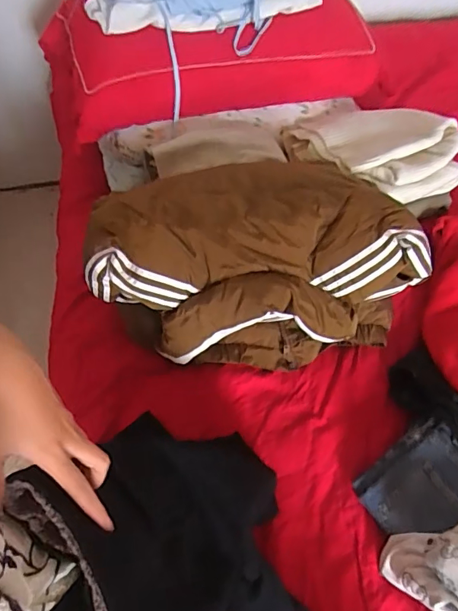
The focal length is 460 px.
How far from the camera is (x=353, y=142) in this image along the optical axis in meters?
0.941

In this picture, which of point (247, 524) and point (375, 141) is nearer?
point (247, 524)

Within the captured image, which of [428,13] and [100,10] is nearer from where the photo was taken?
[100,10]

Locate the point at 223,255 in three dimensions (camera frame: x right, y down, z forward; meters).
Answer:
(-0.007, -0.069, 0.659)

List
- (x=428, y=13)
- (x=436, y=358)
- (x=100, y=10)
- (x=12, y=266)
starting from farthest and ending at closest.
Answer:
(x=12, y=266)
(x=428, y=13)
(x=100, y=10)
(x=436, y=358)

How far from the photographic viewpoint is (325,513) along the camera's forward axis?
2.211 ft

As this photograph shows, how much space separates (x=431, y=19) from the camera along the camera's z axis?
140.3 centimetres

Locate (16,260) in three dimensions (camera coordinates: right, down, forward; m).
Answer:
(-0.832, -0.169, 1.809)

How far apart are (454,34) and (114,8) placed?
3.003 feet

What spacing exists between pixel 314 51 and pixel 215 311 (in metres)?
0.651

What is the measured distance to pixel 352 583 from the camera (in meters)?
0.622

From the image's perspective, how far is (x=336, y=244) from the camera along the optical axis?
67.1cm

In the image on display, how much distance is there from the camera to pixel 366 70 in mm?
1018

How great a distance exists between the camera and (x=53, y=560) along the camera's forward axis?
0.319 m

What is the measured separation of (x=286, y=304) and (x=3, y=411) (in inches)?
16.82

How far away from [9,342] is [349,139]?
82.7 centimetres

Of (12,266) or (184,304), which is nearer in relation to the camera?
(184,304)

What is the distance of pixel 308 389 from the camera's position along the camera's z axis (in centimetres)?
77.4

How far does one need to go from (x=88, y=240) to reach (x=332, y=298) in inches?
15.04

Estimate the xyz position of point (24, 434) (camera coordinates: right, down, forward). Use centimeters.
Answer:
(-14.6, 9.3, 31.8)

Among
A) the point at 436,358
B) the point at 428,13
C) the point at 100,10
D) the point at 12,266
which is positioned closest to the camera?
the point at 436,358

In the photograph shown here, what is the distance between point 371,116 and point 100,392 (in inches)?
30.69

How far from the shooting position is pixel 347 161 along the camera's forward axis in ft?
2.911
